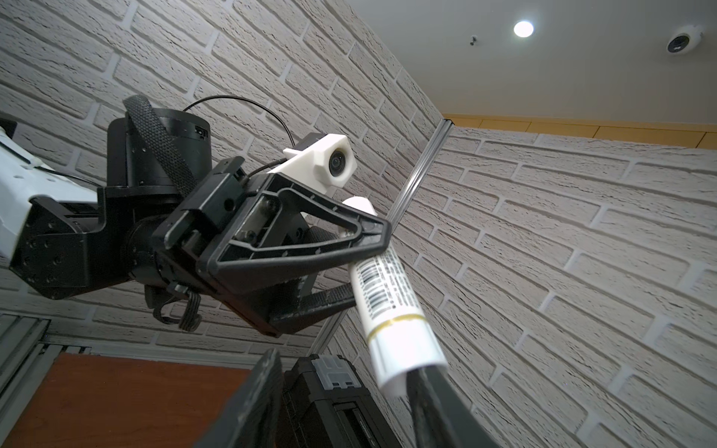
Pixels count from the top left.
<question>Please determine how far apart pixel <272, 279> and pixel <354, 60> are. (Unit: cm) Leave out the unit.</question>
<answer>71.5</answer>
<question>Please determine how far apart pixel <532, 242> and pixel <331, 27> are. (Unit: cm) Leave out the unit.</question>
<answer>69.1</answer>
<question>Please determine how far apart pixel <626, 207> and pixel <351, 19> are. (Unit: cm) Leave out the unit.</question>
<answer>71.9</answer>
<question>Pixel <351, 19> vs pixel <272, 279>: is the first one nearer the camera? (yes/no)</question>
<answer>No.</answer>
